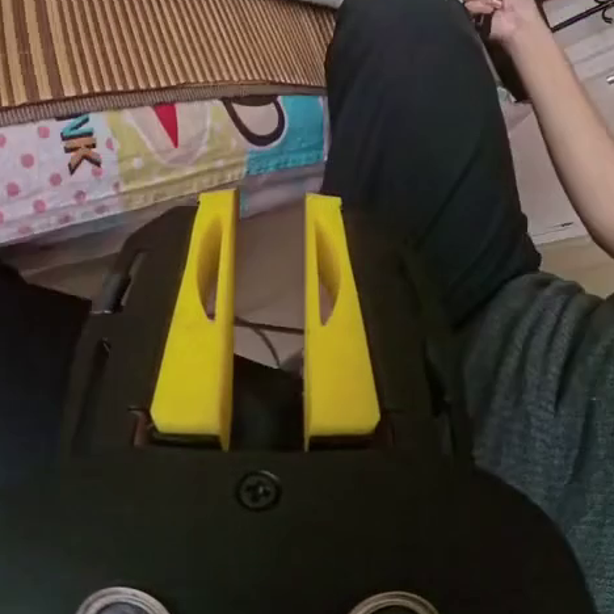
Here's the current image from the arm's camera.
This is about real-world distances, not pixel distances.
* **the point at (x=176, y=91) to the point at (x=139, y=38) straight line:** 5 centimeters
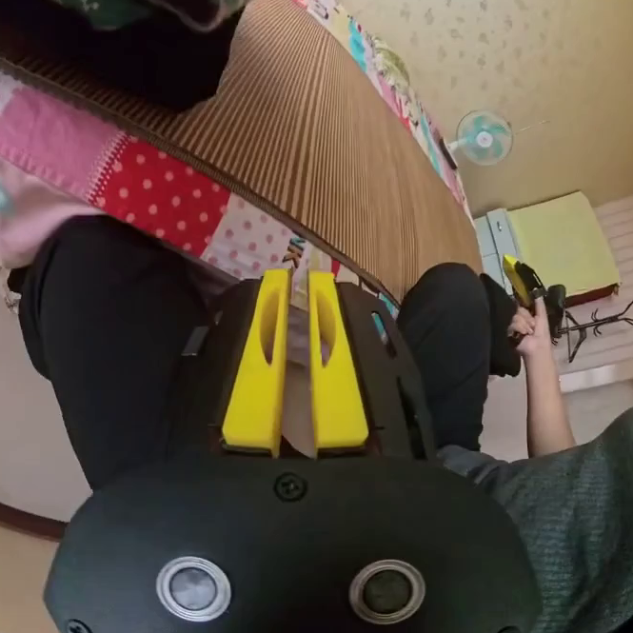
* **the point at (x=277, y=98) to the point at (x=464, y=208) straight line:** 146 centimeters
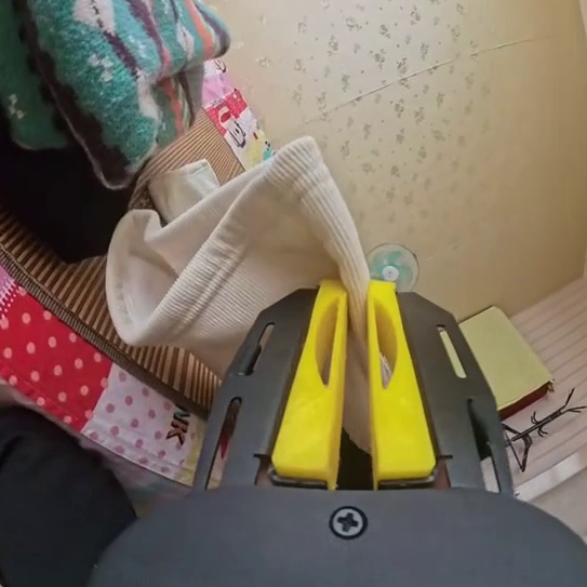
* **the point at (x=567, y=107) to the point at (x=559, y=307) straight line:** 216 centimeters
